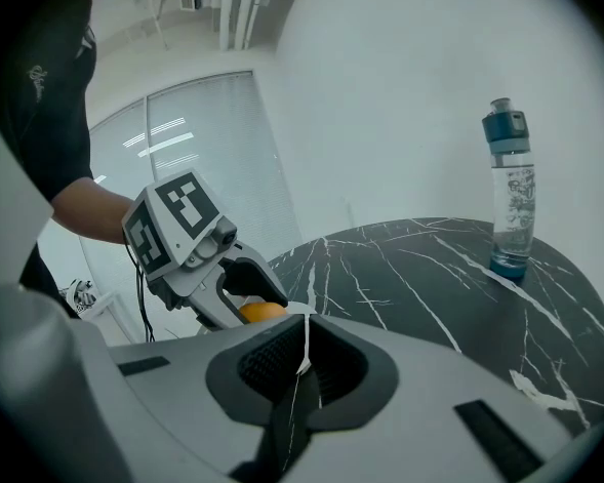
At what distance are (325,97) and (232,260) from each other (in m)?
1.172

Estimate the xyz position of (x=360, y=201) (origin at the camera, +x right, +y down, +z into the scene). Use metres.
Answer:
(0.373, -0.256, 0.931)

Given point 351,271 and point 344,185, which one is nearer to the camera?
point 351,271

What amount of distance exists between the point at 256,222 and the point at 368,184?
980 millimetres

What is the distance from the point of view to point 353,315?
0.213 meters

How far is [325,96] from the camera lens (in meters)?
0.787

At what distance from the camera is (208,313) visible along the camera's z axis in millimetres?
122

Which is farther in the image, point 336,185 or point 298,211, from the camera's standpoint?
point 298,211

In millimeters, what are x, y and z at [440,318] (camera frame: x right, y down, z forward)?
(175, 101, 144)

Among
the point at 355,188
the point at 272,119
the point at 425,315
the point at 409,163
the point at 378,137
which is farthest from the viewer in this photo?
the point at 272,119

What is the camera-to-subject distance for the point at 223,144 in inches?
45.49

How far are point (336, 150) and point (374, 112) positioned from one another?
1.192ft

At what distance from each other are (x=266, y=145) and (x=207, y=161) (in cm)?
53.8

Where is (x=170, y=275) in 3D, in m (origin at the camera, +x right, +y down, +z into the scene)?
(-0.113, 0.029, 0.111)

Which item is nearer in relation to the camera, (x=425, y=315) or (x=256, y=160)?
(x=425, y=315)

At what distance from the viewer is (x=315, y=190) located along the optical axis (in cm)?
121.8

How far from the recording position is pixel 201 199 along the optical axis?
13.3cm

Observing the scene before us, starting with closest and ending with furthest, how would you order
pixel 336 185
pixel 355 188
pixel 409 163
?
pixel 409 163
pixel 355 188
pixel 336 185

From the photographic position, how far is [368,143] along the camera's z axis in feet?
2.271

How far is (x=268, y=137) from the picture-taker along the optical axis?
1250mm

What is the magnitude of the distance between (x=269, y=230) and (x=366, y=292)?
1.252 m

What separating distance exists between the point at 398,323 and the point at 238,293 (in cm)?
22.9

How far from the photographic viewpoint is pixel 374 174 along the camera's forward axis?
748mm
